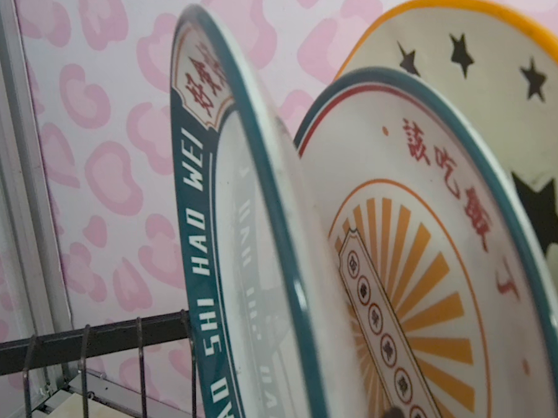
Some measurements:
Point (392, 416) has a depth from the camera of 0.088 m.
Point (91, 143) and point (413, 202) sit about 0.398 m from each other.
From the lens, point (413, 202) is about 0.128 m away.
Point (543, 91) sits 0.084 m from the camera.
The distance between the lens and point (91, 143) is 0.454 m.
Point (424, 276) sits 0.129 m from the camera.
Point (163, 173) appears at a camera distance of 0.426 m.
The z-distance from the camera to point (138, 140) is 0.425 m.
